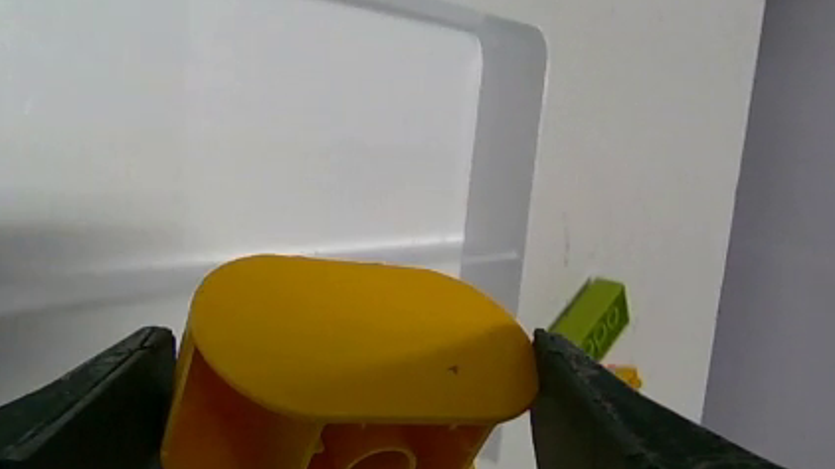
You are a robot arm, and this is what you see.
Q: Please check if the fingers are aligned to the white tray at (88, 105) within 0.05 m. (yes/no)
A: no
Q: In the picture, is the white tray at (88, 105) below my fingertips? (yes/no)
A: no
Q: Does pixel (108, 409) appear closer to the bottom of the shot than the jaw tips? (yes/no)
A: yes
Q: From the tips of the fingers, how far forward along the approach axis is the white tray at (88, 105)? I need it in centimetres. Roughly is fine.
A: 10 cm
